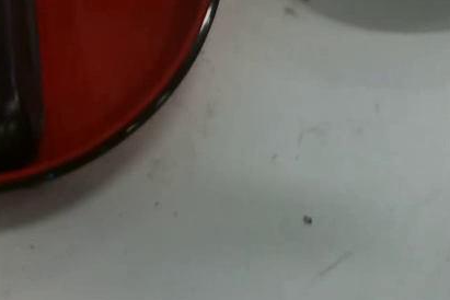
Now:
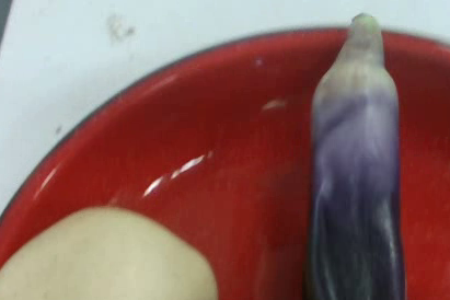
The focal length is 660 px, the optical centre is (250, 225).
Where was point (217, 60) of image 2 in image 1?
out of view
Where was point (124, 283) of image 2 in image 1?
out of view
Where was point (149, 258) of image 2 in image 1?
out of view
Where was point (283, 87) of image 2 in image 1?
out of view
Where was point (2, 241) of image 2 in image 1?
out of view
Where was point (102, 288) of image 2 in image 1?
out of view
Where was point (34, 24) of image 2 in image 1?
out of view
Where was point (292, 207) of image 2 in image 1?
out of view
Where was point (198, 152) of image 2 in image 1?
out of view
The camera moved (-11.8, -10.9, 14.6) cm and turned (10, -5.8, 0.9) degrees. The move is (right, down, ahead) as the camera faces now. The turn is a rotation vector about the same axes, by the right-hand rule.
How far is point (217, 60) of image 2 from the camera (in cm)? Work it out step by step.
In image 1: out of view, so can't triangulate
Depth by eye ≈ 25.8 cm
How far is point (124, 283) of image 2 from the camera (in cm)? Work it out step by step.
In image 1: out of view, so can't triangulate
Depth by eye ≈ 20.0 cm
